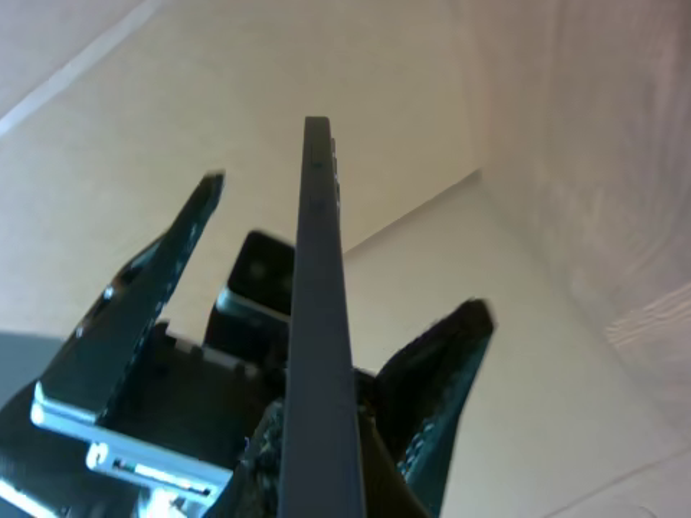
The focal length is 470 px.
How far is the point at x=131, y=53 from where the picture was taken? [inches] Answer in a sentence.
The camera sees the point at x=131, y=53 at a depth of 15.9 inches.
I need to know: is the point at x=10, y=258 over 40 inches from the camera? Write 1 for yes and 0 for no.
0
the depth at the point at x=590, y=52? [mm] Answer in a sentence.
The point at x=590, y=52 is at a depth of 349 millimeters.
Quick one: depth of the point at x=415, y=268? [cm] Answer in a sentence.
From the viewpoint of this photo, the point at x=415, y=268 is 102.3 centimeters away.
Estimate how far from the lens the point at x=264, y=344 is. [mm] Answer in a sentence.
The z-distance from the camera to the point at x=264, y=344 is 222 millimeters.
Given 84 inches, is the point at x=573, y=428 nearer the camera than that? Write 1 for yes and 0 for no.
1
